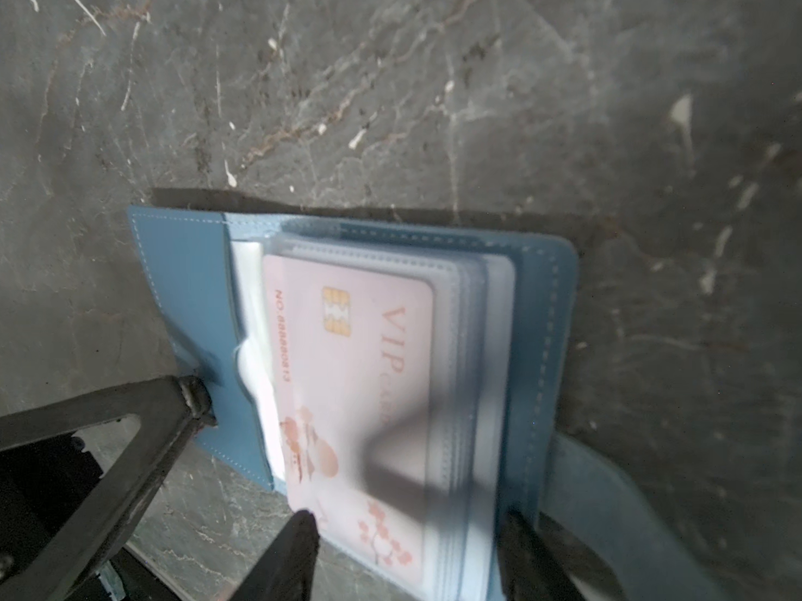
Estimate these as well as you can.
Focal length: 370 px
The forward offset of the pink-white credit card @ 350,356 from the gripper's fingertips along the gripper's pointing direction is 1.9 centimeters.
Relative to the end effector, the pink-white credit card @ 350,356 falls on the left.
